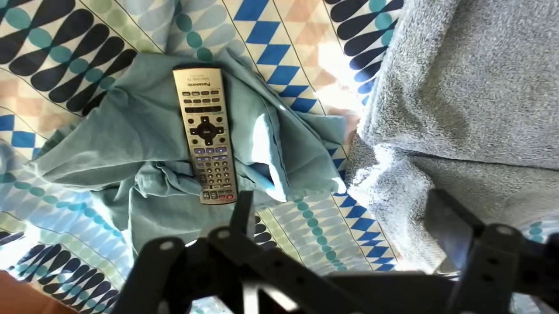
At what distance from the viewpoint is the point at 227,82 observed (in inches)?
14.07

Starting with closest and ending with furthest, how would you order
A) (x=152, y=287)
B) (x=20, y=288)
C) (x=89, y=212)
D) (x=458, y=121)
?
(x=152, y=287), (x=458, y=121), (x=89, y=212), (x=20, y=288)

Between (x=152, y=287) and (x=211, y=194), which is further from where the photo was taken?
(x=211, y=194)

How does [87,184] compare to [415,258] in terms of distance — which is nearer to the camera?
[87,184]

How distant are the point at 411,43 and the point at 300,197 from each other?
0.850 feet

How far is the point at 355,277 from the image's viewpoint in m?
0.096

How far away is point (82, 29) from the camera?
311 millimetres

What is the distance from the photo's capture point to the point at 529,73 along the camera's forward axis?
1.058 ft

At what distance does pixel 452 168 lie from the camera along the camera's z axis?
402 millimetres

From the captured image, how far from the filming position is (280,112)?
1.227ft

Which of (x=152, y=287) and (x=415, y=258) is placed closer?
(x=152, y=287)

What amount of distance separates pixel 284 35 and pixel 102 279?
512 mm

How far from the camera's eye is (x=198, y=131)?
1.209 ft

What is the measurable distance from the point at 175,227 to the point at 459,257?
393 millimetres

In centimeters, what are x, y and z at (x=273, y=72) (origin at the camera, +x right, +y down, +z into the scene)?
(-1.0, -9.8, 35.8)

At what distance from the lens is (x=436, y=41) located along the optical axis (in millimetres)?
292

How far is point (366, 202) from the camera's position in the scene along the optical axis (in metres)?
0.461

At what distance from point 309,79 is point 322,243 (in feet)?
0.974

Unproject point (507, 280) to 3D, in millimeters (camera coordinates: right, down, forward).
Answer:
(59, 32, 84)

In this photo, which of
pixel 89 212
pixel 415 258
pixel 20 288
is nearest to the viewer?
pixel 415 258

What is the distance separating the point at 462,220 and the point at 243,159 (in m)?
0.288

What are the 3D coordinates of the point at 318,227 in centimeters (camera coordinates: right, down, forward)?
(5.9, 11.2, 52.2)

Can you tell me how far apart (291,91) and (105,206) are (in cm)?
29.5
